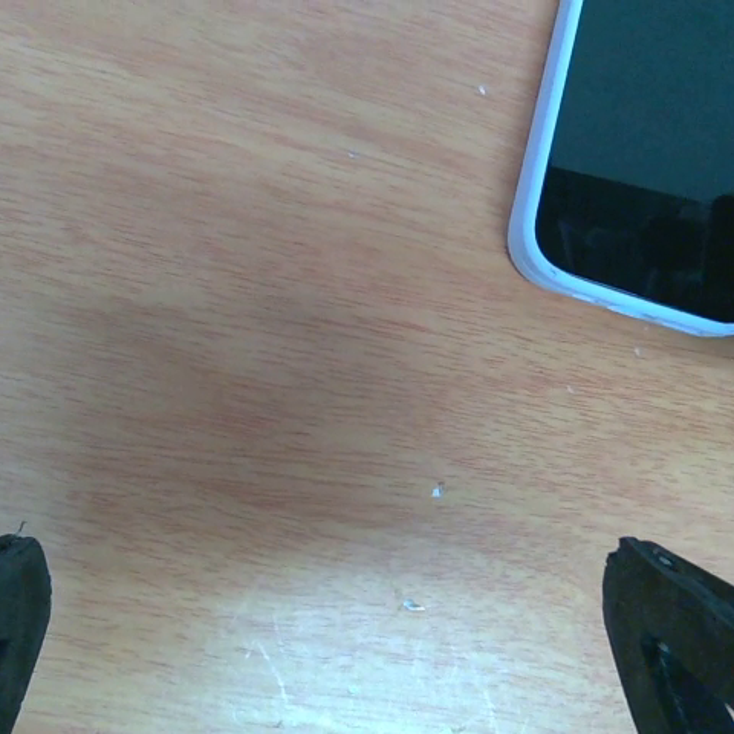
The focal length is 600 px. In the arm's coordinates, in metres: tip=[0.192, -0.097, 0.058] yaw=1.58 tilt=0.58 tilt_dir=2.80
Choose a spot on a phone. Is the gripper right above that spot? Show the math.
Phone: at (658, 182)
Where the gripper would land: (279, 517)
Offset right in the image: about 0.100 m
Offset up in the image: about 0.088 m
Image right, in the arm's axes = (cos(yaw), sin(yaw)) = (cos(1.58), sin(1.58)) = (-0.009, 1.000)
Image up, in the arm's axes = (-sin(yaw), cos(yaw)) = (-1.000, -0.009)
Move = offset right * image right + offset up * image up = 0.100 * (-0.009, 1.000) + 0.088 * (-1.000, -0.009) = (-0.089, 0.099) m
Target = tip + move = (0.192, -0.097) + (-0.089, 0.099) = (0.103, 0.002) m
Distance to move = sqrt((-0.089)^2 + 0.099^2) = 0.133 m
Lined up (within 0.02 m)? 0.133 >= 0.02, so no
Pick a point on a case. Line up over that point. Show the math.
Case: at (532, 263)
Where the gripper would land: (279, 517)
Offset right in the image: about 0.064 m
Offset up in the image: about 0.064 m
Image right, in the arm's axes = (cos(yaw), sin(yaw)) = (cos(1.58), sin(1.58)) = (-0.009, 1.000)
Image up, in the arm's axes = (-sin(yaw), cos(yaw)) = (-1.000, -0.009)
Move = offset right * image right + offset up * image up = 0.064 * (-0.009, 1.000) + 0.064 * (-1.000, -0.009) = (-0.065, 0.063) m
Target = tip + move = (0.192, -0.097) + (-0.065, 0.063) = (0.127, -0.034) m
Distance to move = sqrt((-0.065)^2 + 0.063^2) = 0.091 m
Already lined up (within 0.02 m)? 0.091 >= 0.02, so no
